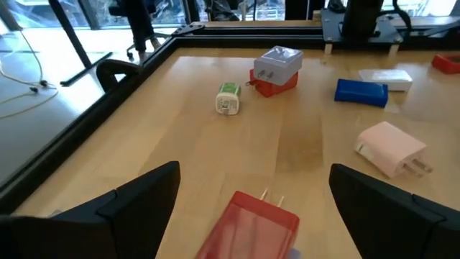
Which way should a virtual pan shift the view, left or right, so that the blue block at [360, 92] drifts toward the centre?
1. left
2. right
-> 2
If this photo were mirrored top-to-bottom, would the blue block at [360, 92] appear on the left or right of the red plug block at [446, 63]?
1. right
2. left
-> 2
